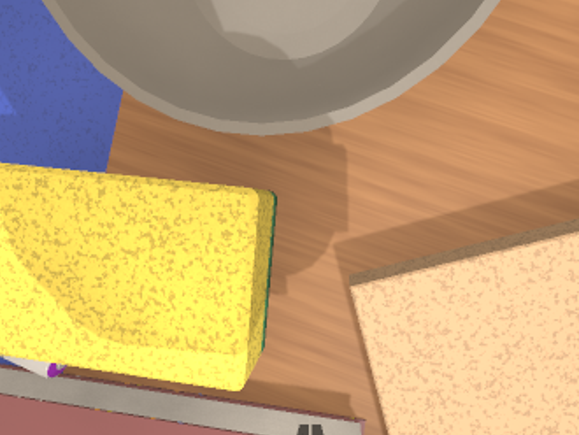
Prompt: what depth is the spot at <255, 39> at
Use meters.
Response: 0.133

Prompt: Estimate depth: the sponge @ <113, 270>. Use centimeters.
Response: 11.3

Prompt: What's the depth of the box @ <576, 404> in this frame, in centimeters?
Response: 10.5

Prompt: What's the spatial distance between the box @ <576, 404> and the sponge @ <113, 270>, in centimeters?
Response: 15.4

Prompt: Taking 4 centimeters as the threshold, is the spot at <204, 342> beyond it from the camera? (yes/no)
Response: yes

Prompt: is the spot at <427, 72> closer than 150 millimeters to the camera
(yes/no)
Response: yes

